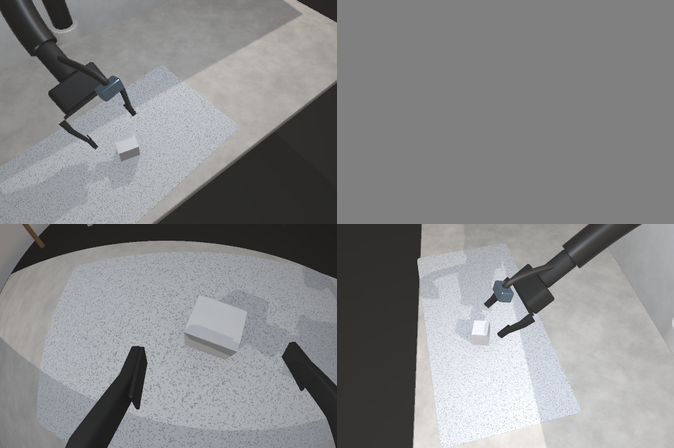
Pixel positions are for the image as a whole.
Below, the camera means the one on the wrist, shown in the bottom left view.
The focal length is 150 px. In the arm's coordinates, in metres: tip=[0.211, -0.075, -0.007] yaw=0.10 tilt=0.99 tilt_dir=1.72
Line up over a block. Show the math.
Block: at (214, 327)
Spot straight below the gripper: (212, 365)
Offset right in the picture ≈ -0.002 m
Offset up in the picture ≈ 0.024 m
Picture right, in the arm's axes = (cos(yaw), sin(yaw)) = (cos(0.10), sin(0.10)) = (0.995, 0.100)
Picture up, in the arm's axes = (-sin(yaw), cos(yaw)) = (-0.100, 0.995)
Move = offset right * picture right + offset up * picture up = -0.002 * (0.995, 0.100) + 0.024 * (-0.100, 0.995) = (-0.004, 0.024) m
Target = tip + move = (0.211, -0.075) + (-0.004, 0.024) = (0.207, -0.051) m
Length of the move = sqrt((-0.004)^2 + 0.024^2) = 0.024 m
Lined up before the move (within 0.02 m)? 0.024 >= 0.02, so no
